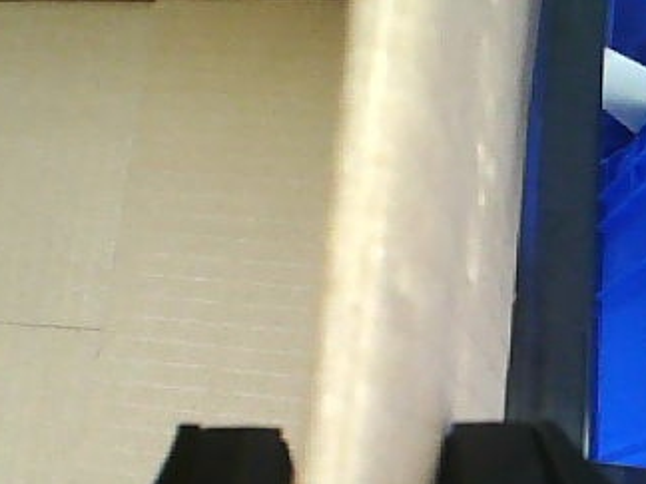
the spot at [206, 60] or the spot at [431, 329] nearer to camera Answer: The spot at [431, 329]
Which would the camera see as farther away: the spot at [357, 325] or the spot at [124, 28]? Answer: The spot at [124, 28]
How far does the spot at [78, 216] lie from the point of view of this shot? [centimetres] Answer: 35.3 cm
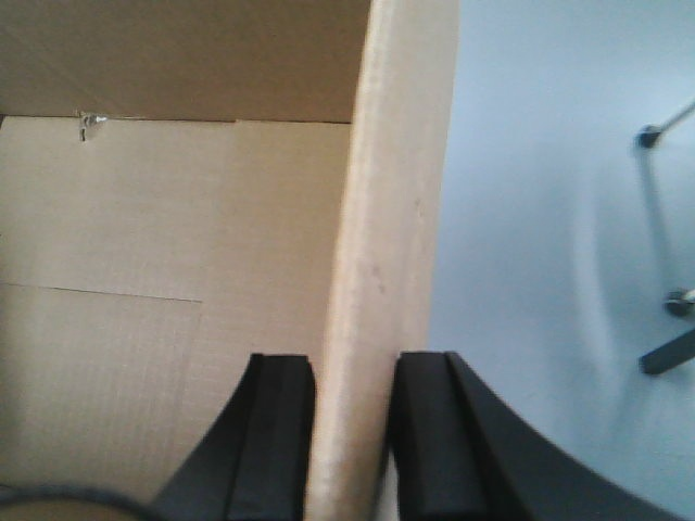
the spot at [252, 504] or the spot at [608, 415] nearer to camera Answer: The spot at [252, 504]
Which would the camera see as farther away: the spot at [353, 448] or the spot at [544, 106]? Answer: The spot at [544, 106]
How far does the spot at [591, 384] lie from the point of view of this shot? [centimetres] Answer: 107.8 cm
